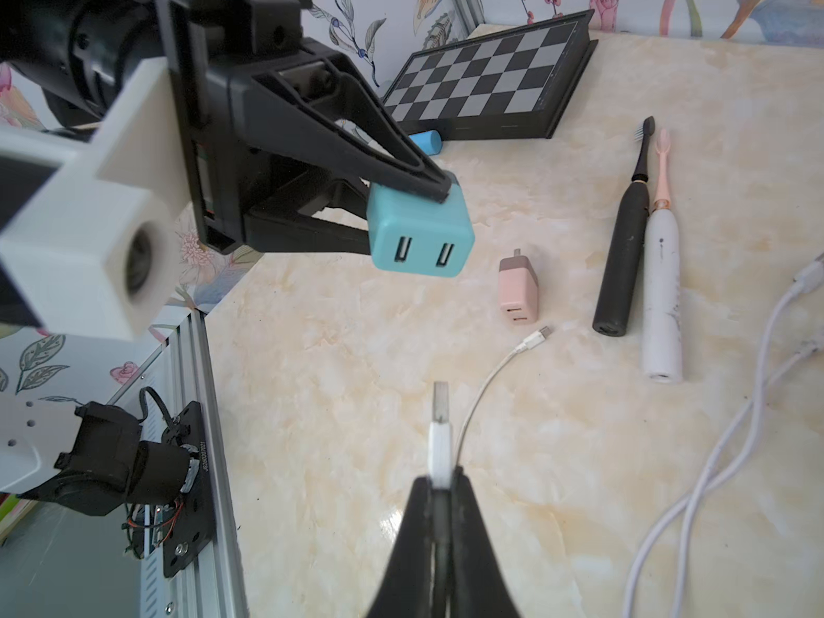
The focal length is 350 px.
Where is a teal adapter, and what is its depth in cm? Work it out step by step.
Pixel: (418, 239)
Opposite edges: (369, 238), (470, 221)
Size in the image = √((470 - 369)² + (238 - 221)²) = 102 px
Physical size ≈ 4.1 cm
Depth = focal length × physical size / size in the image = 350 × 4.1 / 102 = 14.1 cm
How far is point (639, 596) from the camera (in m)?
0.209
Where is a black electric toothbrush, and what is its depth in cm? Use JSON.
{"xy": [619, 244], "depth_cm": 29.4}
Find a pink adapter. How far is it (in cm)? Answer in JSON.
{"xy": [519, 291], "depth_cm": 29.7}
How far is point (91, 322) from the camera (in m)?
0.084
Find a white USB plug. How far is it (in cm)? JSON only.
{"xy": [439, 429], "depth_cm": 9.1}
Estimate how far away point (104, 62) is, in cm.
13.7
